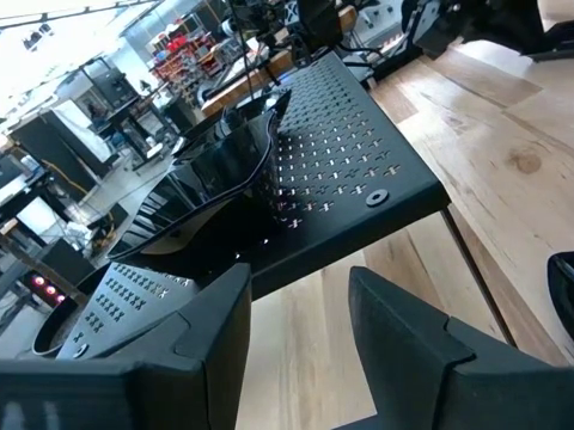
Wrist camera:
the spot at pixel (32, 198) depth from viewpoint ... 4.4 m
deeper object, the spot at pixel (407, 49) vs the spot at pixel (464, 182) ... the spot at pixel (407, 49)
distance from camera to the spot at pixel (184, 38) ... 4.7 m
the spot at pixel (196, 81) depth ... 4.8 m
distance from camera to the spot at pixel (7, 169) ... 4.5 m
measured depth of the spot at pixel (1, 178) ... 4.5 m
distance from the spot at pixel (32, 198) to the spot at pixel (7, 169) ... 0.5 m
